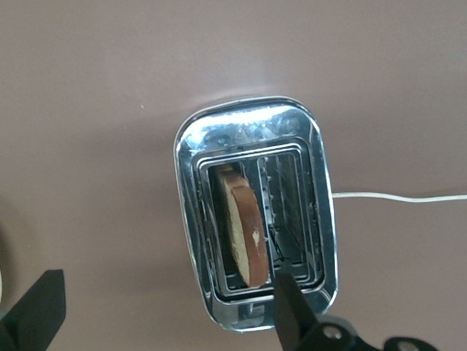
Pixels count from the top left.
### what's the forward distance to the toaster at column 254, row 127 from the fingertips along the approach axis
194 mm

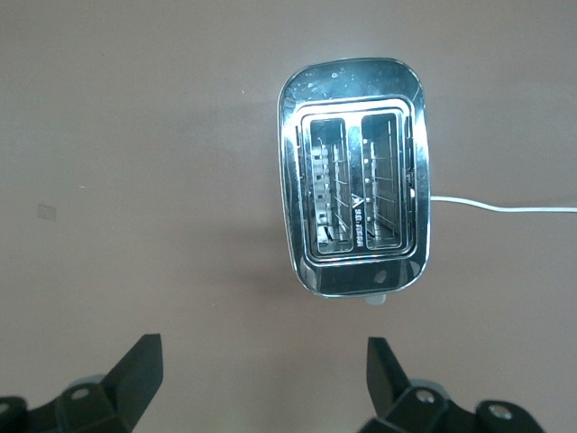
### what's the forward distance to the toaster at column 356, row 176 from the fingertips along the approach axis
208 mm

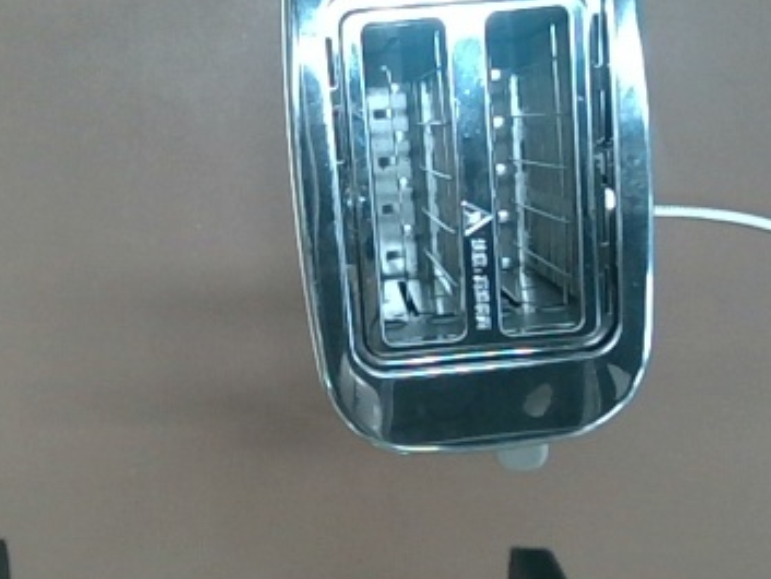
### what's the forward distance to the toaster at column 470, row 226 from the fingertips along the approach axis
208 mm

